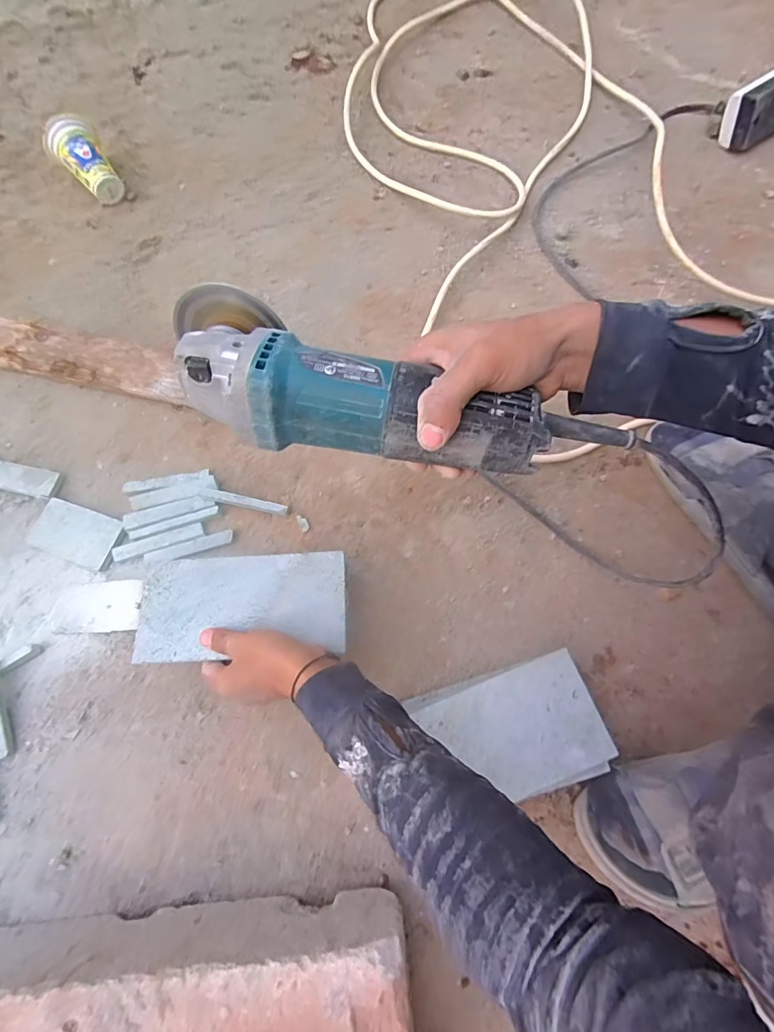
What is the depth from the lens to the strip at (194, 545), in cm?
50.8
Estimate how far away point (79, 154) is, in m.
0.60
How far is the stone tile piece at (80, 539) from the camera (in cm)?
51.4
